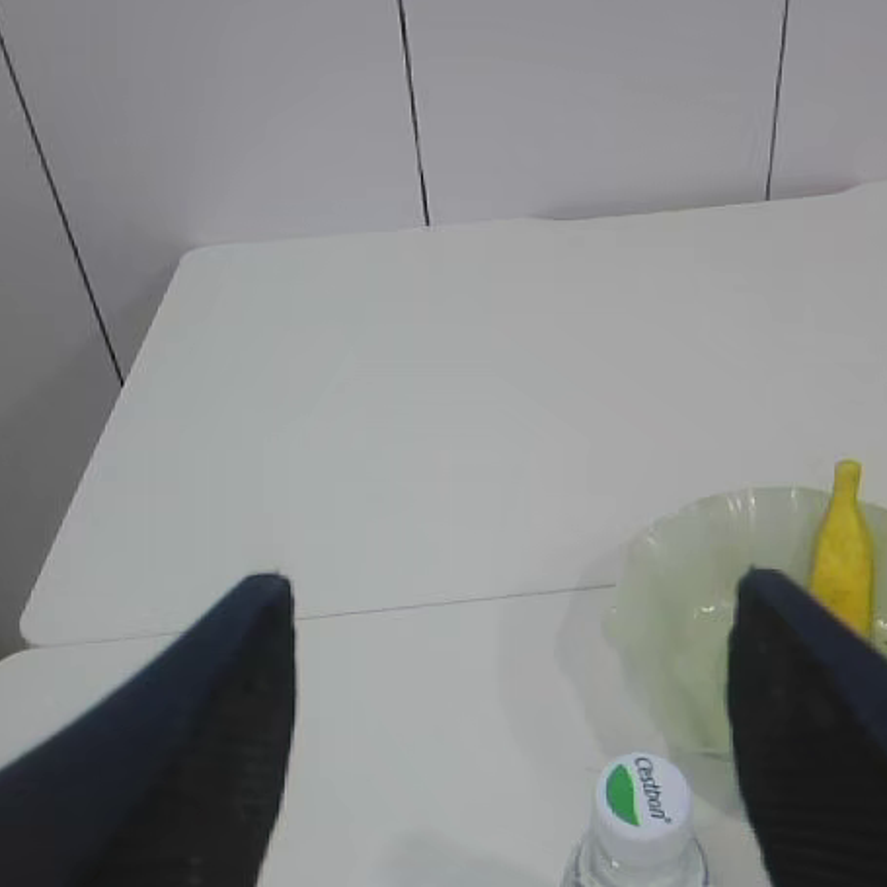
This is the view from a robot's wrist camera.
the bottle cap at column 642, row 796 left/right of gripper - Right
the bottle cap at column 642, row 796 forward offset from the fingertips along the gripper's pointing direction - 13.8 cm
